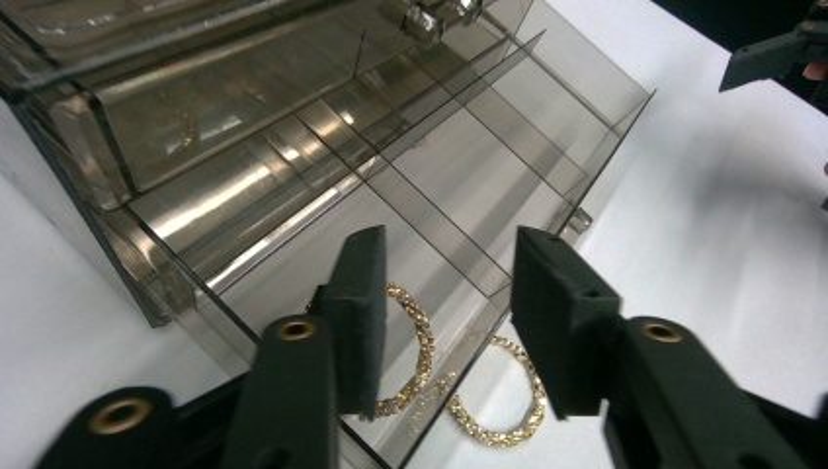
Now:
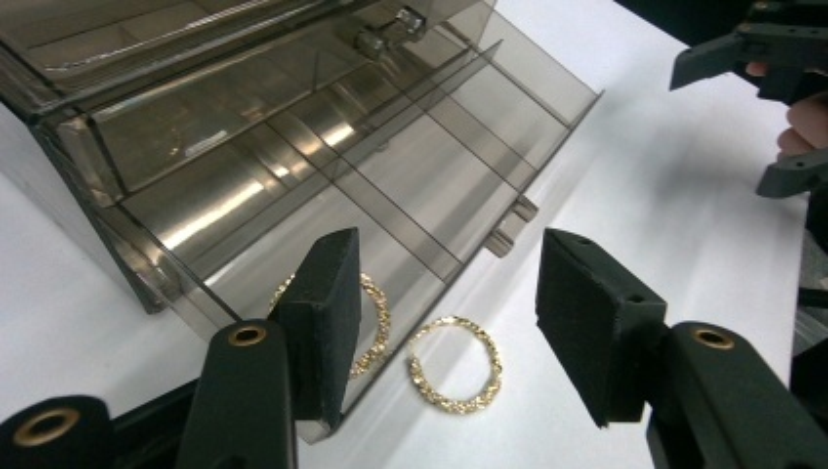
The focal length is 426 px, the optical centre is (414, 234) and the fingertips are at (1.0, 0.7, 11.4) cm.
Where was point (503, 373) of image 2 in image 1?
[545, 399]
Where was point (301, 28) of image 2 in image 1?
[340, 4]
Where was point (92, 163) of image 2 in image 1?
[94, 154]
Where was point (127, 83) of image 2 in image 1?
[141, 55]
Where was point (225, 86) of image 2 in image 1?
[252, 67]
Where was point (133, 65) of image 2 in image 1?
[149, 32]
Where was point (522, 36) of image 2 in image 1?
[569, 26]
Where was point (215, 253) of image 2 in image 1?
[230, 259]
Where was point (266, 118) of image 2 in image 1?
[295, 108]
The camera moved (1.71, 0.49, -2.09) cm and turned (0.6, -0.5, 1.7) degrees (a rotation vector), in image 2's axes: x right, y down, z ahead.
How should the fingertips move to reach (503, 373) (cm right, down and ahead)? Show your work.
Match in image 1: (545, 399)
Lens distortion: small
With the camera's turn undone = (545, 399) rotated by (-0.6, 0.5, -1.7) degrees = (555, 401)
Shift in x = 555 - 503 = 52 px
Pixels from centre = 555 - 414 = 141 px
Depth = (focal length * move right - pixels from centre * move ahead) / shift = (426 * 1.71 - 141 * (-2.09)) / 52 = (728.46 - (-294.69)) / 52 = 1023.15 / 52 = 19.7 cm
Right of the camera = (x - centre x) * depth / focal length = (503 - 414) * 19.7 / 426 = 4.1 cm
Down from the camera = (y - centre y) * depth / focal length = (373 - 234) * 19.7 / 426 = 6.4 cm
Offset = (right, down, depth) - fingertips = (4.1, 6.4, 19.7) - (1.0, 0.7, 11.4) = (3.1, 5.7, 8.3) cm
Between the fingers? no
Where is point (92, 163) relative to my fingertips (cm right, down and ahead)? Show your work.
Match in image 1: (94, 154)
Lens distortion: small
With the camera's turn undone = (94, 154) rotated by (-0.6, 0.5, -1.7) degrees = (98, 168)
Shift in x = 98 - 92 = 6 px, too small to triangulate
Depth by eye: about 10.1 cm
Right of the camera = (x - centre x) * depth / focal length = (92 - 414) * 10.1 / 426 = -7.6 cm
Down from the camera = (y - centre y) * depth / focal length = (163 - 234) * 10.1 / 426 = -1.7 cm
Offset = (right, down, depth) - fingertips = (-7.6, -1.7, 10.1) - (1.0, 0.7, 11.4) = (-8.6, -2.4, -1.3) cm
Between the fingers? no
